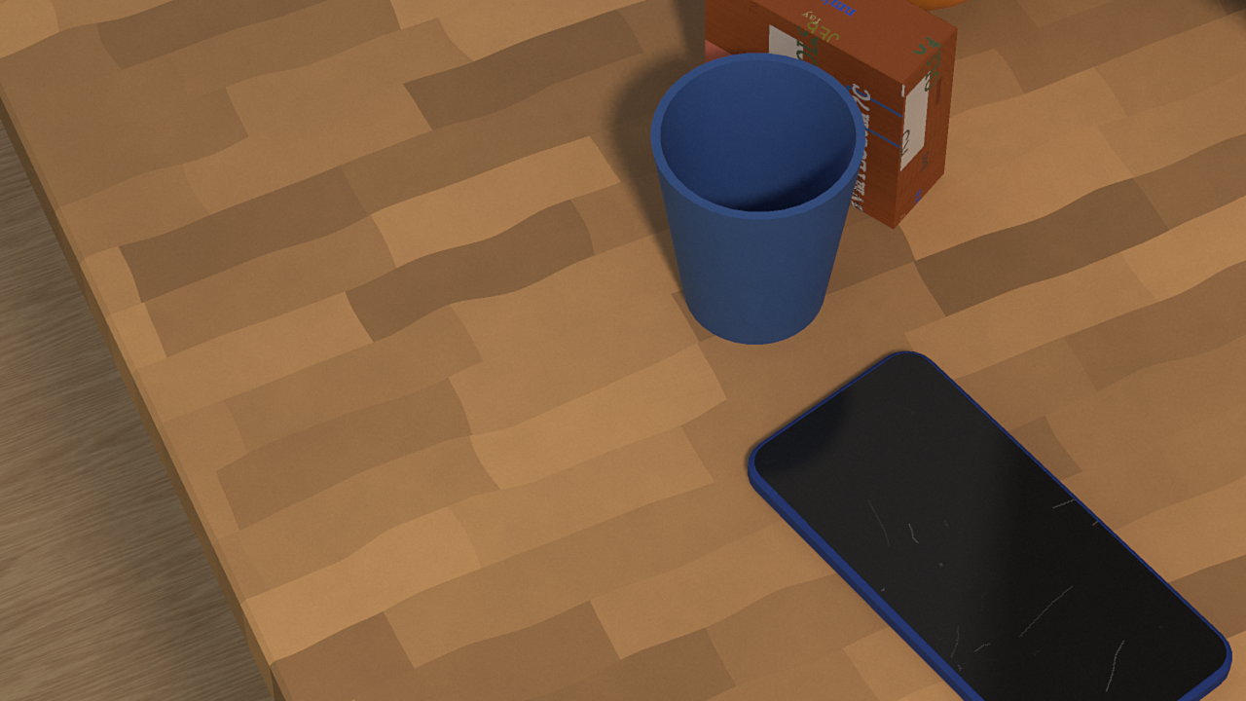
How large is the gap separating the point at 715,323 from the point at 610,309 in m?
0.037

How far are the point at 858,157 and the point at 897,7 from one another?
66mm

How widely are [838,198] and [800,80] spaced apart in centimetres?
4.9

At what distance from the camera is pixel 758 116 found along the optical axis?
1.126 m

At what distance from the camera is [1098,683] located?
3.462 ft

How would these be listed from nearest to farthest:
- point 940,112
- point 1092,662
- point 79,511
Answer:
point 1092,662 → point 940,112 → point 79,511

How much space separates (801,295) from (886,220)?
0.061 m

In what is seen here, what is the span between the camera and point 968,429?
3.642ft

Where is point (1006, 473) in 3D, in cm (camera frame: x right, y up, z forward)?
(12.1, -3.9, 110.0)

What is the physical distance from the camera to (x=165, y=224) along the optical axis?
1174mm

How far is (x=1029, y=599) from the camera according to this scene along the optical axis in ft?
3.520

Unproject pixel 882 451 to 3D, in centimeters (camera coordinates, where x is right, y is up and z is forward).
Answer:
(8.2, -3.2, 110.6)

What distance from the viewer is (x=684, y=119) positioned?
3.647 feet

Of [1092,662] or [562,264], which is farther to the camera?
[562,264]

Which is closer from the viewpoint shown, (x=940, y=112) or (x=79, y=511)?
(x=940, y=112)

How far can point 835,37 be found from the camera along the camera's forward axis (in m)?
1.117

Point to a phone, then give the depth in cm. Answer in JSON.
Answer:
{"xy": [979, 548], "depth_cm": 108.4}

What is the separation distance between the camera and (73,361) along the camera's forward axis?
227.8cm
